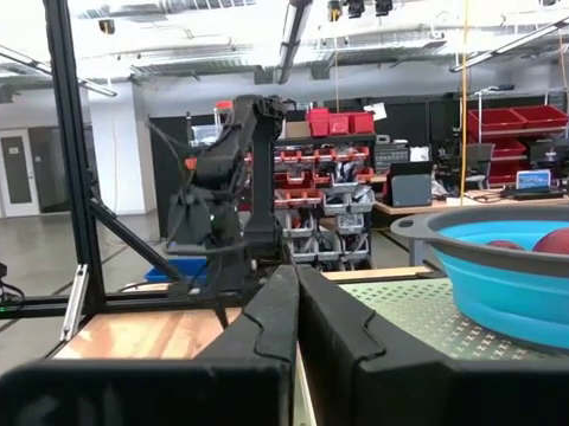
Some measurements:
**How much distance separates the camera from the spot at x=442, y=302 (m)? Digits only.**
0.37

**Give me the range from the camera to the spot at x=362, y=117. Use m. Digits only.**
2.38

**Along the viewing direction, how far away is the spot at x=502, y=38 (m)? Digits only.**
5.08

